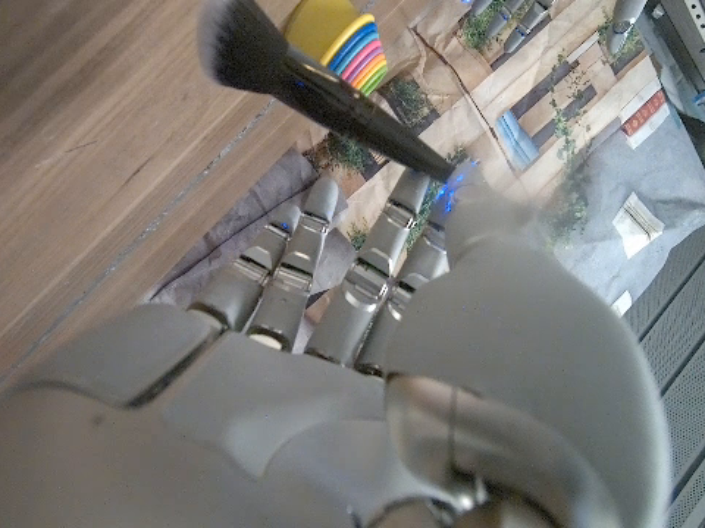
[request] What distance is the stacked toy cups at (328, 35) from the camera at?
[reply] about 28.1 cm
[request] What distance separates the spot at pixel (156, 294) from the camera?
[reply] about 62.7 cm
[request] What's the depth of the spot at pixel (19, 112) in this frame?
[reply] about 15.1 cm
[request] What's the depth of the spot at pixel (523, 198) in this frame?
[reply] about 75.2 cm
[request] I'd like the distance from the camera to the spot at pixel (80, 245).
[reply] about 28.2 cm
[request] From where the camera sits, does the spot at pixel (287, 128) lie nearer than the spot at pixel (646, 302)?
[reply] yes
